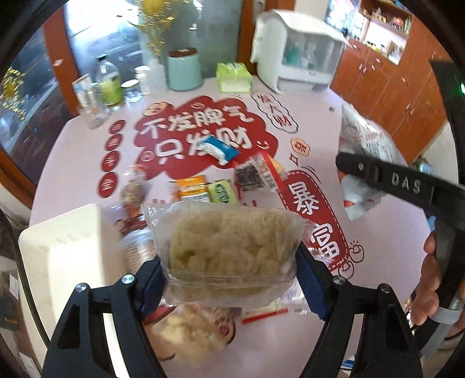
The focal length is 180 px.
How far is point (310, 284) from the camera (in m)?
0.08
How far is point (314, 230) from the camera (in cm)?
29.0
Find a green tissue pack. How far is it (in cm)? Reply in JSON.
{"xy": [234, 77], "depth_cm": 44.9}
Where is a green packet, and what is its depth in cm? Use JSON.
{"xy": [222, 190], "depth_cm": 29.8}
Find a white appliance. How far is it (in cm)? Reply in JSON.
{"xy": [296, 64], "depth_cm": 41.6}
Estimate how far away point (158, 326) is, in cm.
17.7
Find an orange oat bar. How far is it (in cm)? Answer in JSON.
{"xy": [192, 189], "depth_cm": 29.2}
